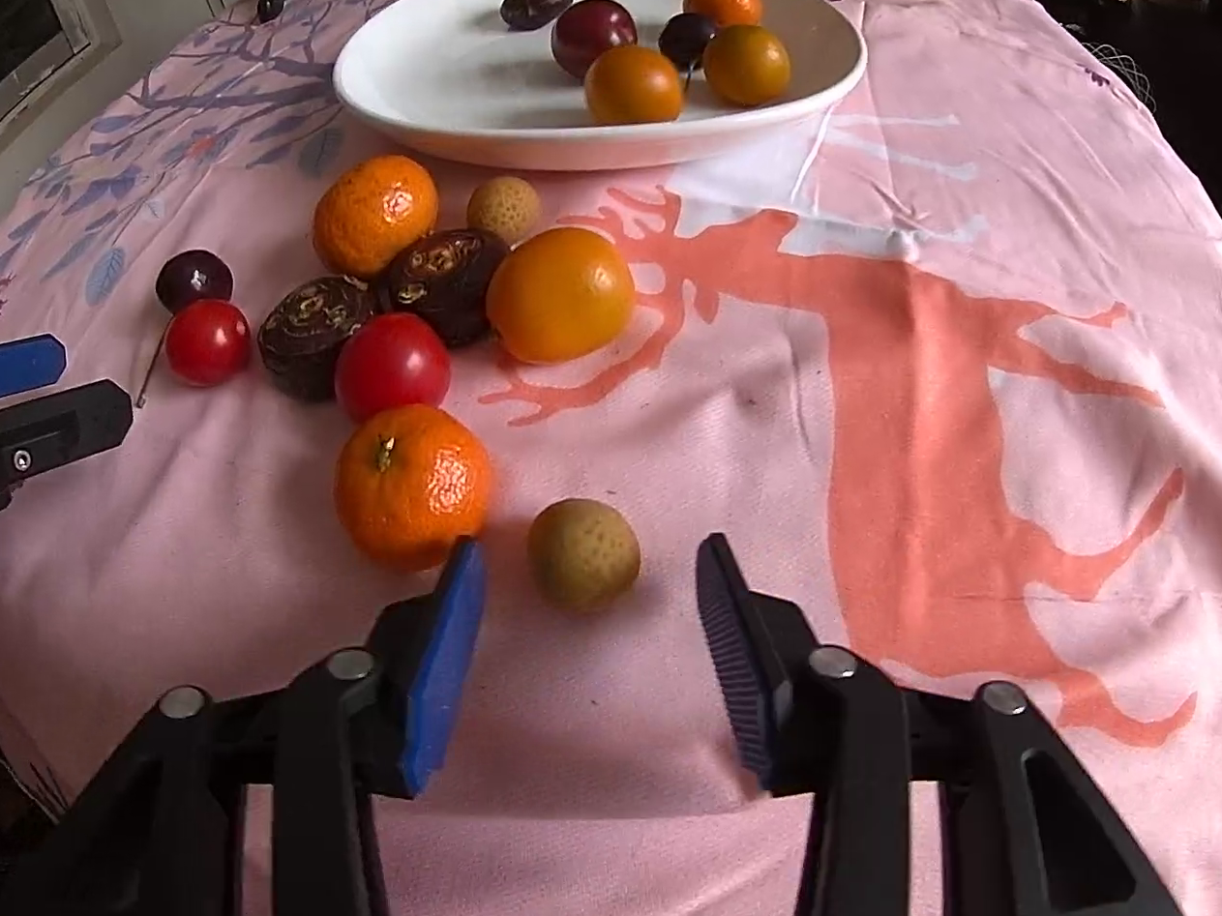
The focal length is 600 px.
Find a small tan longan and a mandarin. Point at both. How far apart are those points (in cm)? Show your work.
Small tan longan: at (584, 553), depth: about 11.8 cm
Mandarin: at (412, 485), depth: about 12.4 cm
Difference across the image: about 3.9 cm
Depth difference = 12.4 - 11.8 = 0.6 cm
Distance = sqrt(difference across the image^2 + depth difference^2) = sqrt(3.9^2 + 0.6^2) = 3.9 cm
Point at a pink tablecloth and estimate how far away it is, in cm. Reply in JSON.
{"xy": [940, 388], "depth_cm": 15.3}
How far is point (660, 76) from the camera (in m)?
0.201
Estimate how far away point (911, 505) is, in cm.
13.7
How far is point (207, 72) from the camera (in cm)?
37.4
